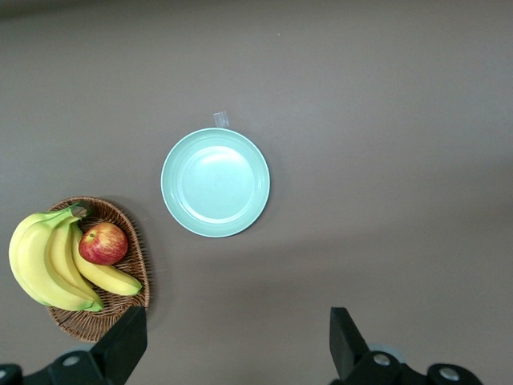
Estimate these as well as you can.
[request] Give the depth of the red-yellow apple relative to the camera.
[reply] 53 cm or so.
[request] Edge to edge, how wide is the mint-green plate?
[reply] 20 cm
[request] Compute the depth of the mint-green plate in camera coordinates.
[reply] 58 cm, roughly.
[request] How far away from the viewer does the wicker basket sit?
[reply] Somewhere near 60 cm.
